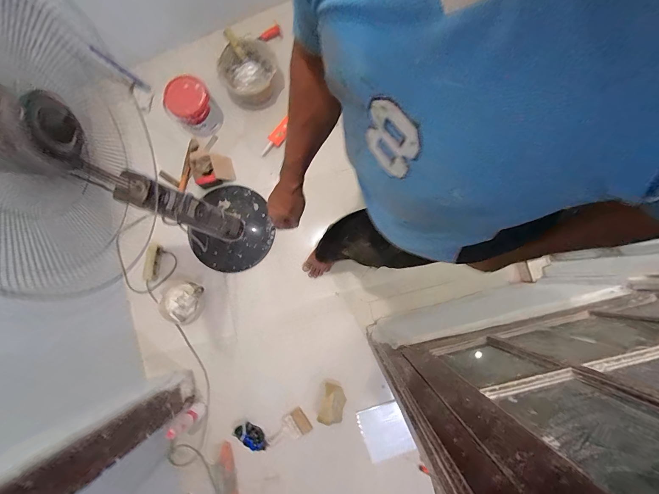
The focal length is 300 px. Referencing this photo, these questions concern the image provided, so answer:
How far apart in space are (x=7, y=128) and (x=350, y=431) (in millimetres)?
1357

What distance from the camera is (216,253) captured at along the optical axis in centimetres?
134.0

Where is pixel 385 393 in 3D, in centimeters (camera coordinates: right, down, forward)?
(24.1, 63.5, 131.7)

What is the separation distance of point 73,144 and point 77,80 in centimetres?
16.8

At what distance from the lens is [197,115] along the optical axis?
4.150 feet

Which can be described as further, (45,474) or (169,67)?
(169,67)

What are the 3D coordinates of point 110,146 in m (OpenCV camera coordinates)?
(-0.450, -0.207, 0.625)

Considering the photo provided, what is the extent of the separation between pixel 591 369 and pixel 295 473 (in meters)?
1.210

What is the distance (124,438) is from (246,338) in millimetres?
531

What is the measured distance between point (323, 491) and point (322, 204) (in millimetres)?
1201

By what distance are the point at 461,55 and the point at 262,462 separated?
60.10 inches

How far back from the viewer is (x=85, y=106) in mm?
567

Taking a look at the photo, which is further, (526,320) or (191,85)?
(191,85)

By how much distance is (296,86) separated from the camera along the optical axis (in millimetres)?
477

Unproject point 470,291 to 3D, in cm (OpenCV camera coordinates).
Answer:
(62.8, 20.0, 135.7)

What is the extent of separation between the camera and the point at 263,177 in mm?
1381

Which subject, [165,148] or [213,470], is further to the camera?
[165,148]

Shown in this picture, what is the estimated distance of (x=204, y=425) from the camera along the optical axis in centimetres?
128.2

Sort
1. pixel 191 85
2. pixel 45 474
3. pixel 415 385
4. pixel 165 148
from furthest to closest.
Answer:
pixel 165 148, pixel 191 85, pixel 45 474, pixel 415 385

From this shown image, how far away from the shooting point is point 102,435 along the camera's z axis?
842 mm

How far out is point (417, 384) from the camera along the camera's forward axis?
586 millimetres

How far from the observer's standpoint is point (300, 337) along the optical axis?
1.361 meters

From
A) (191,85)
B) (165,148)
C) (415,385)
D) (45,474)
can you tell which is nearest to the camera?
(415,385)
